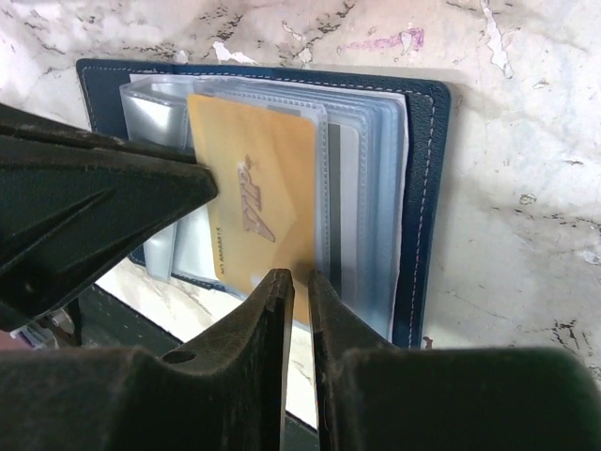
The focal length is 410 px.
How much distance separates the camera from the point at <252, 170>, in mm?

148 millimeters

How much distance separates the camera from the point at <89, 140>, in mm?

139 millimeters

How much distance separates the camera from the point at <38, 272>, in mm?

142 millimeters

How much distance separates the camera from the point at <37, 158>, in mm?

122 millimeters

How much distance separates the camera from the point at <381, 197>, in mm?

126 millimeters

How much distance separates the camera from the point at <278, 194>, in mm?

146 millimeters

